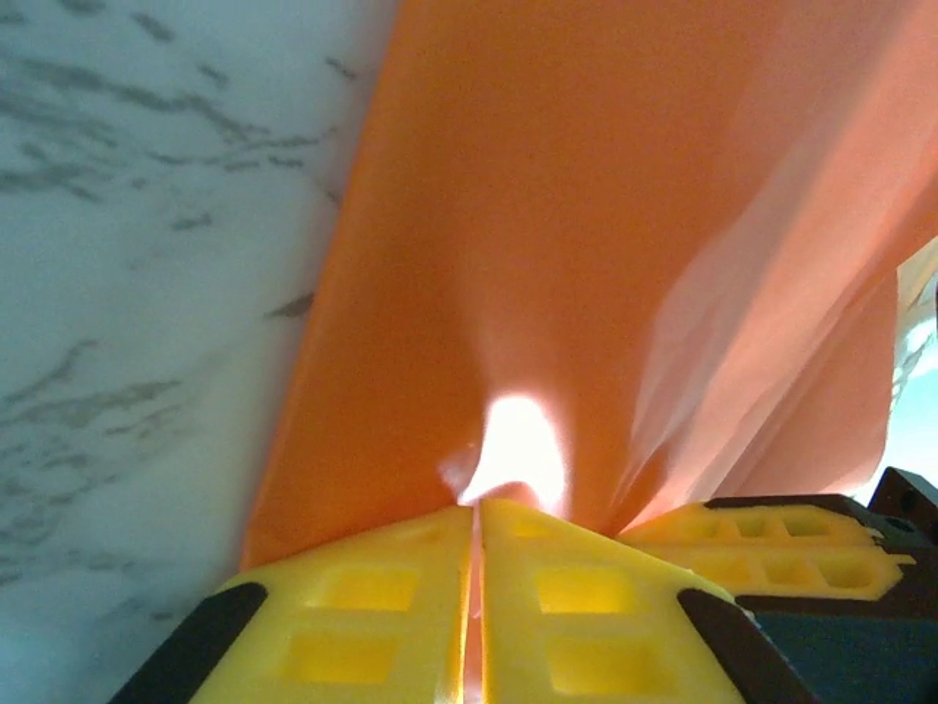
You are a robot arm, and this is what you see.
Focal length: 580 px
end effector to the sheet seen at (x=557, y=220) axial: 1.1 centimeters.
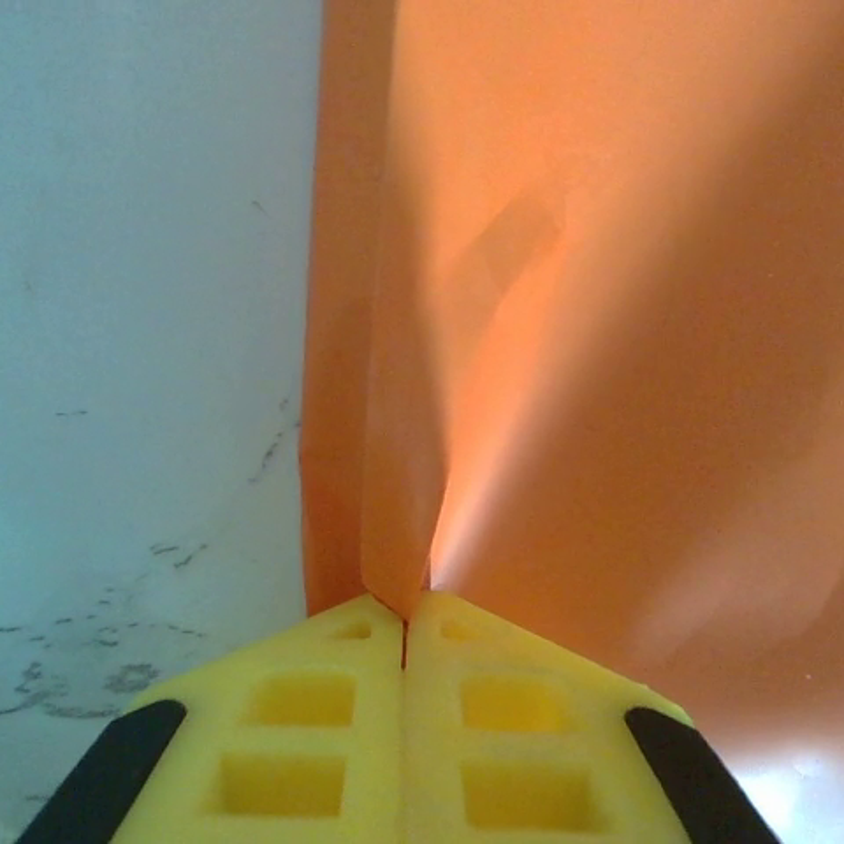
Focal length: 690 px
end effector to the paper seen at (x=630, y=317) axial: 1.4 centimeters.
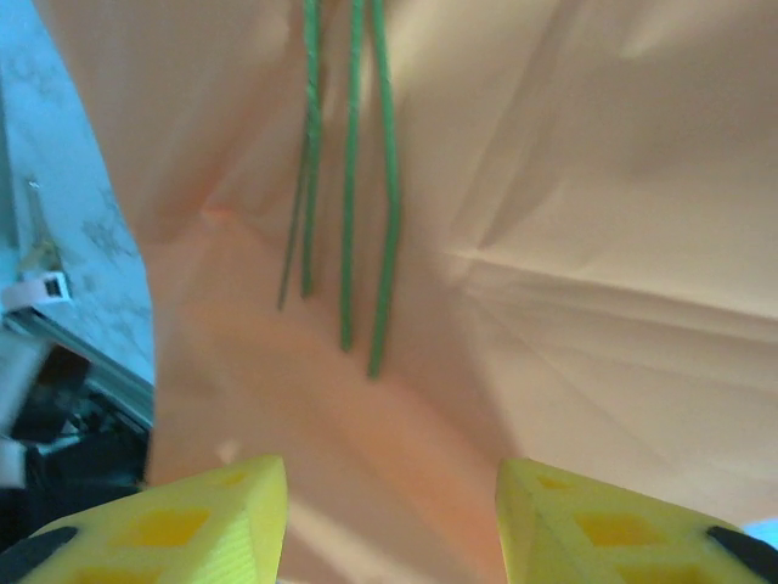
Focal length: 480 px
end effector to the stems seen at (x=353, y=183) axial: 17.0 centimeters.
